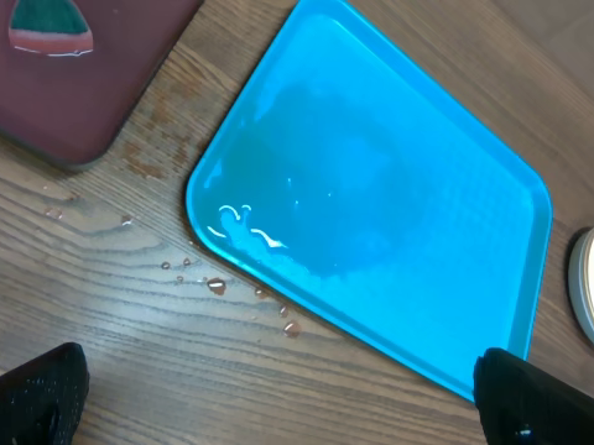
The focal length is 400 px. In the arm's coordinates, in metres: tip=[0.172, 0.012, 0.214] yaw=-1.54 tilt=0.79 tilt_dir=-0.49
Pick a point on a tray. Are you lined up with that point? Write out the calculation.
Tray: pixel (364, 198)
Where the gripper would land, going straight down: (140, 324)
Offset right in the image ≈ 0.202 m
Offset up in the image ≈ 0.120 m
Image right, in the arm's axes = (cos(yaw), sin(yaw)) = (cos(-1.54), sin(-1.54)) = (0.031, -1.000)
Image up, in the arm's axes = (-sin(yaw), cos(yaw)) = (1.000, 0.031)
Move = offset right · image right + offset up · image up = 0.202 · (0.031, -1.000) + 0.120 · (1.000, 0.031) = (0.126, -0.198) m
Goal = tip + move = (0.172, 0.012) + (0.126, -0.198) = (0.298, -0.186) m
Distance to move = √(0.126² + (-0.198)²) = 0.235 m
Lined up (within 0.02 m)? 0.235 ≥ 0.02, so no
